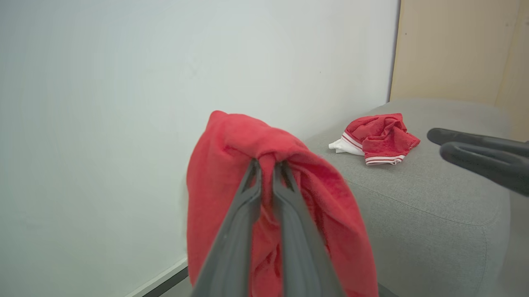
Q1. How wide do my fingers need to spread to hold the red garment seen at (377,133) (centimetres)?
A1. 11.5

